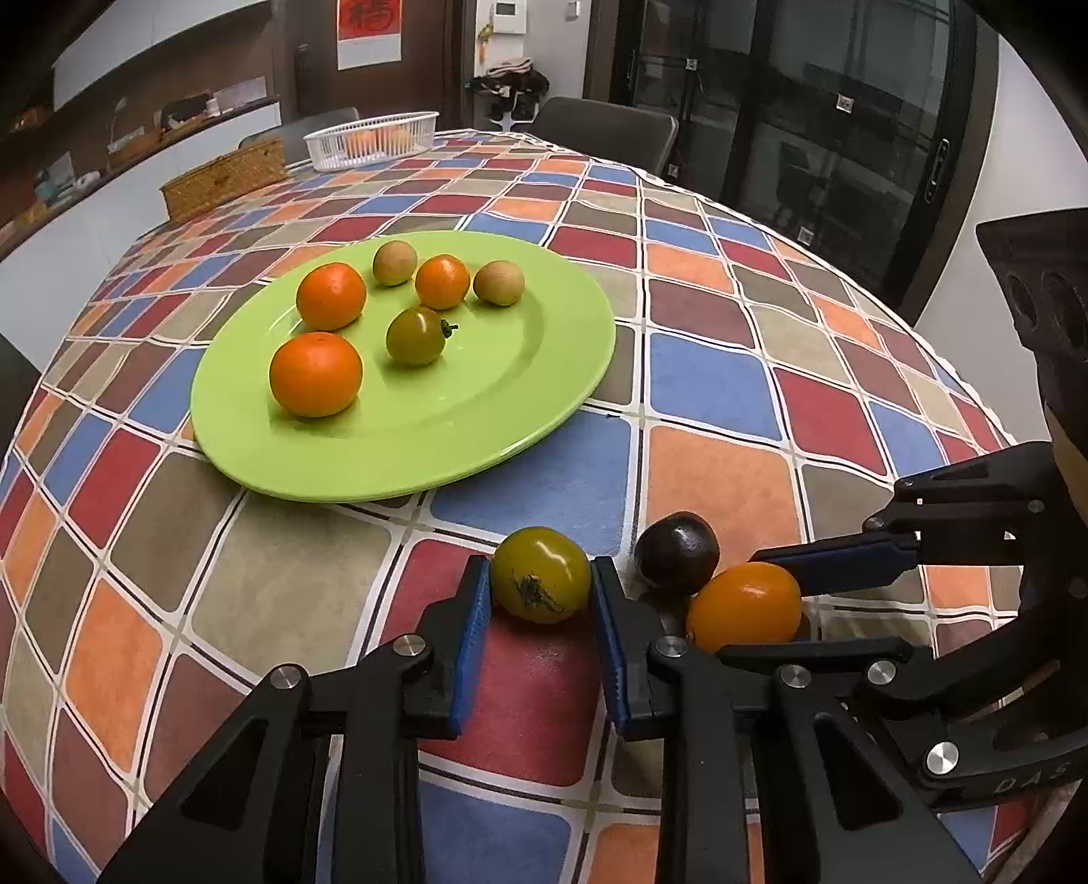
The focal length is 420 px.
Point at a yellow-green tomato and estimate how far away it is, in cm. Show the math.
Location: (541, 575)
Edge pixels: (490, 576), (590, 576)
Span in the image = 590 - 490 = 100 px
Actual span ≈ 2.8 cm
Depth = focal length × actual span / span in the image = 420 × 2.8 / 100 = 11.8 cm
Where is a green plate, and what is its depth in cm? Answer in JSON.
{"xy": [477, 463], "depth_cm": 13.5}
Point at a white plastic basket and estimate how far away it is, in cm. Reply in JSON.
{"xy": [371, 140], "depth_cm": 50.0}
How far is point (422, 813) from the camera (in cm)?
8.4
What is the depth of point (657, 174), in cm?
51.9
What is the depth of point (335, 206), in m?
0.38
